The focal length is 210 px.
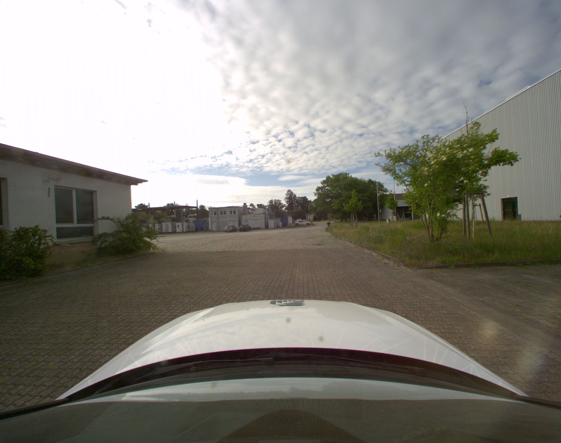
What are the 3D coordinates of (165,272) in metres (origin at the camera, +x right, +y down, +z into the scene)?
(-3.86, 1.67, 6.79)

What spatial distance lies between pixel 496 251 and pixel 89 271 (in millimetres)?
13115

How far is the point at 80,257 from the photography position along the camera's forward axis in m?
9.13

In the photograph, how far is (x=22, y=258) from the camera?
6.00 meters

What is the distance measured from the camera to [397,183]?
28.1 feet

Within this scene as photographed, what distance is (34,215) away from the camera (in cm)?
759

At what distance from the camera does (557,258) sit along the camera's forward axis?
5.58m

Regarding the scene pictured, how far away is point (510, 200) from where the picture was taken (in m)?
26.5

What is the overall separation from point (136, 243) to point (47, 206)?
343 cm

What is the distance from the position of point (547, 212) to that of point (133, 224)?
3630 cm

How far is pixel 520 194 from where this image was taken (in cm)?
2407

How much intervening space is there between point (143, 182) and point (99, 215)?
9.68 ft

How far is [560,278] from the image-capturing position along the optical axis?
4453mm

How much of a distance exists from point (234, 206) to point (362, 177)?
1581 inches

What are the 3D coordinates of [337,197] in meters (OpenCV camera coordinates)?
(17.27, -7.29, 68.80)

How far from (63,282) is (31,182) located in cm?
452

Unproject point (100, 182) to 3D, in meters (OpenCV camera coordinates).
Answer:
(-8.93, -1.80, 10.17)

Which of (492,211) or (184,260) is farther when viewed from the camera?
(492,211)

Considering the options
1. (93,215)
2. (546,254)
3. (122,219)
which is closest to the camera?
(546,254)

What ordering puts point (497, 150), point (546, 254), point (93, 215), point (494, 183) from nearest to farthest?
point (546, 254), point (497, 150), point (93, 215), point (494, 183)

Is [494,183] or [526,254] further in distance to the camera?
[494,183]

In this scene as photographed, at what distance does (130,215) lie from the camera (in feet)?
37.4
